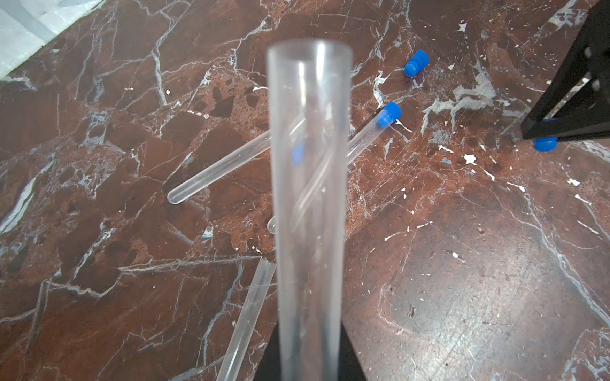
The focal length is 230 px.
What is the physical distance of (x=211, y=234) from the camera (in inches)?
8.83

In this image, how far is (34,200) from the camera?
0.262 metres

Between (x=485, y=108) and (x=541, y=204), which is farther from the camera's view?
(x=485, y=108)

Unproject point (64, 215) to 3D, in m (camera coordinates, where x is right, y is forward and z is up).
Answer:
(-0.253, 0.252, -0.024)

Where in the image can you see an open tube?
(309, 200)

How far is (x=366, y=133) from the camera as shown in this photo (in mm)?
217

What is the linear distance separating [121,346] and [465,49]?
0.422m

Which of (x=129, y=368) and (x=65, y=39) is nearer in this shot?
(x=129, y=368)

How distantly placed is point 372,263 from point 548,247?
139 mm

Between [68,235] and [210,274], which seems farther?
[68,235]

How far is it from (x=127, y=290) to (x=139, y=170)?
0.366ft

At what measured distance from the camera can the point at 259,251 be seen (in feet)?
0.701

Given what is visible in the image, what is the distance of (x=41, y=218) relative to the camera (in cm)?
25.5

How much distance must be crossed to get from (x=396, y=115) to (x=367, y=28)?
11.6 cm

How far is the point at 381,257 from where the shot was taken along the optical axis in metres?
0.198

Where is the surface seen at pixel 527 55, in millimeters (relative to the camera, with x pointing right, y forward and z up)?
(222, 228, 126)

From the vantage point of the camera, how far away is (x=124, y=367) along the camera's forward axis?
0.204 metres

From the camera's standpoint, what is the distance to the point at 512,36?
0.774 ft
